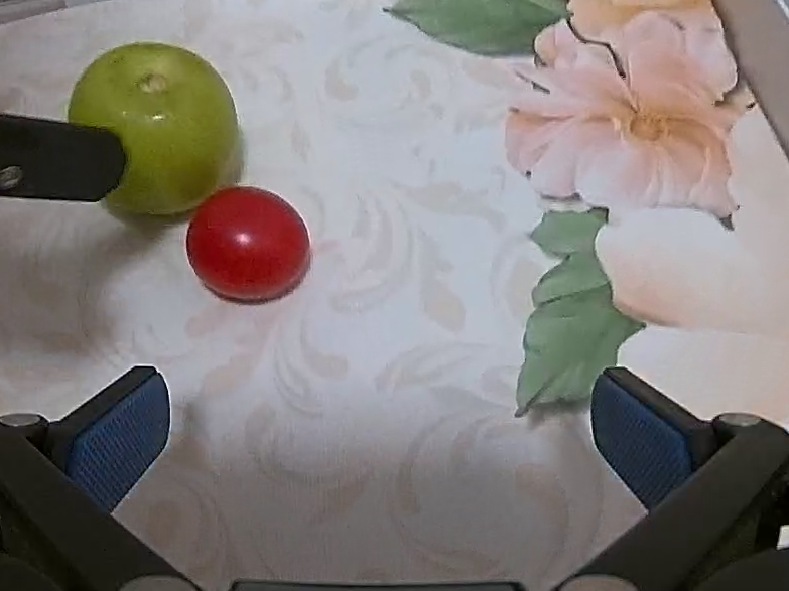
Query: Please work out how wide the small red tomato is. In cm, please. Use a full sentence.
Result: The estimated width of the small red tomato is 3.4 cm.
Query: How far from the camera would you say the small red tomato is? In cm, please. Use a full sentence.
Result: The small red tomato has a depth from the camera of 19.8 cm.
